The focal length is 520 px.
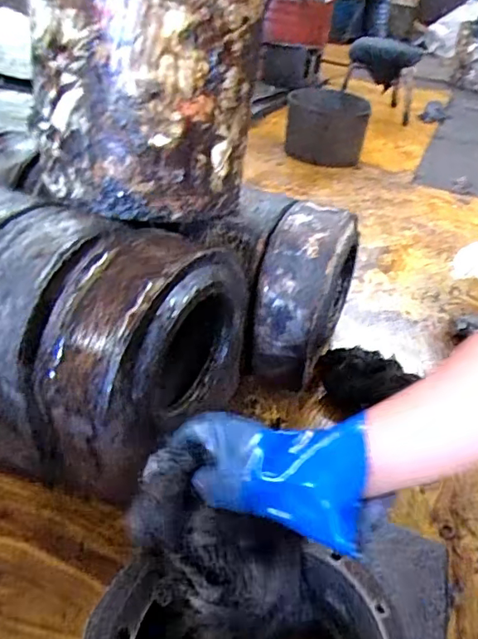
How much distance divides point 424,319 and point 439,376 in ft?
2.20

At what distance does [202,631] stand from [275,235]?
50.3 centimetres

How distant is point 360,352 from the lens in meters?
0.84

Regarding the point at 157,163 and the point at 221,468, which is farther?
the point at 157,163

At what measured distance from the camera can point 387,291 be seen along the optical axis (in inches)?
43.93

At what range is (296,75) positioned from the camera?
8.691 ft

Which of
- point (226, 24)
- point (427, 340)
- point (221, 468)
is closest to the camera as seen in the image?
point (221, 468)

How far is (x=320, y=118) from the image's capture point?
1.71 meters

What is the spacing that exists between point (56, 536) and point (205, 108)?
21.11 inches

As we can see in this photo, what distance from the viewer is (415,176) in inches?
69.54

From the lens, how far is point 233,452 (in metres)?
0.46

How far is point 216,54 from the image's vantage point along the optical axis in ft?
1.94

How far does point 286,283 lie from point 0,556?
0.48m

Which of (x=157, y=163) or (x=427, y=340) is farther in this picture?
(x=427, y=340)

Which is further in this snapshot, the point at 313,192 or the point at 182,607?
the point at 313,192

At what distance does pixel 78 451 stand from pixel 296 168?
132.9 centimetres

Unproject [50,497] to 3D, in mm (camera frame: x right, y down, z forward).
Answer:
(-233, 222, 683)

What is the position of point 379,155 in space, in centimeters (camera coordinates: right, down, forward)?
(53.4, -61.8, 192.8)

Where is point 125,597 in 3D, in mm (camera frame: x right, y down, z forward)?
(-98, 244, 476)

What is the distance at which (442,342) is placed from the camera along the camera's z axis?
3.181ft

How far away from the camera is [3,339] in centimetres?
57.9

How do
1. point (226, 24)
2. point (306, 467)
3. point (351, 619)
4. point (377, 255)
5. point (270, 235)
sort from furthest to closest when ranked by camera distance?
point (377, 255) > point (270, 235) > point (226, 24) > point (351, 619) > point (306, 467)

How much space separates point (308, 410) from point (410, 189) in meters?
1.11
